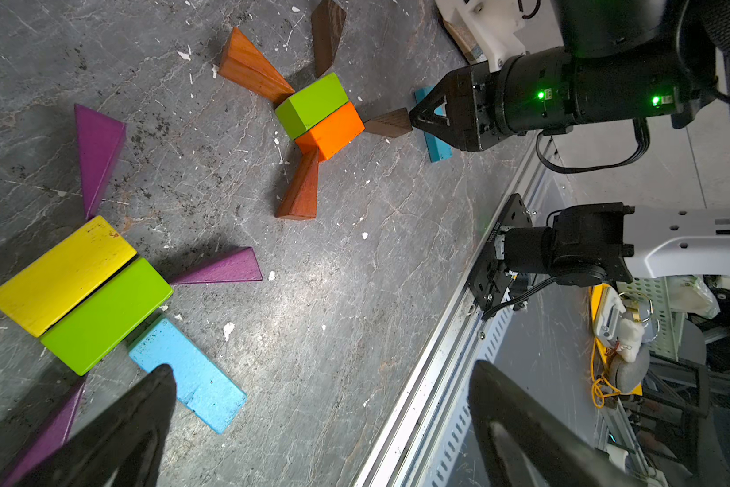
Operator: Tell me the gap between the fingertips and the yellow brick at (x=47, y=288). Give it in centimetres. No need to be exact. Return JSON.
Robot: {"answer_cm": 16}
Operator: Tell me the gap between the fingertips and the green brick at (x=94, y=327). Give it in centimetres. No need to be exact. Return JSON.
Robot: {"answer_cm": 15}
